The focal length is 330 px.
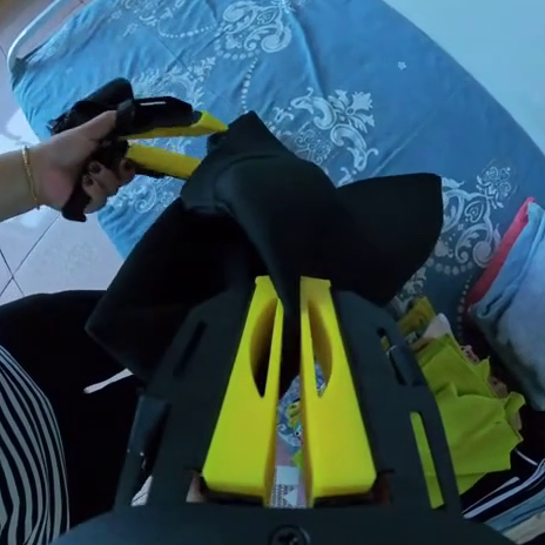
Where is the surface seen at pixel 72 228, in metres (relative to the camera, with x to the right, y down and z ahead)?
(-0.915, -0.207, 1.358)

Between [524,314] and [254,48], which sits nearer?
[524,314]

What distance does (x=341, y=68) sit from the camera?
2.118 ft

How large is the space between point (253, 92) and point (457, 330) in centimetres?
65.1

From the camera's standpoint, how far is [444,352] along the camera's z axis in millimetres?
411

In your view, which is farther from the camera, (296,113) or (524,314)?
(296,113)

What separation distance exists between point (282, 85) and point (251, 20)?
0.735ft

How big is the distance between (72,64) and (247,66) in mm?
505

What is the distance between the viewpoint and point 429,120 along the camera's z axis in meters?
0.617

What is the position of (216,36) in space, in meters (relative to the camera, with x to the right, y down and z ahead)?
(-0.141, -0.569, 0.685)

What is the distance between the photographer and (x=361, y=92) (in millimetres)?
636

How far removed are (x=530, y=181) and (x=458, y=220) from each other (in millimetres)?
223

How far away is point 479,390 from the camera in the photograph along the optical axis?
412 mm

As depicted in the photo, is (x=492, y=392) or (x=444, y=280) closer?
(x=492, y=392)

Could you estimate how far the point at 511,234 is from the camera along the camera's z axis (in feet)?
1.850

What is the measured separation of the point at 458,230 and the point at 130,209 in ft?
2.212

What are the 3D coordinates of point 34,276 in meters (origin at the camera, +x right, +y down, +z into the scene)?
(-1.143, 0.007, 1.362)

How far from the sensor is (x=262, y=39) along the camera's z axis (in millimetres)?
670

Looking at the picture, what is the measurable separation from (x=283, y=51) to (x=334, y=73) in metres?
0.130

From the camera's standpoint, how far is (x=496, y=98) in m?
0.607

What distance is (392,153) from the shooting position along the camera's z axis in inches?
24.28
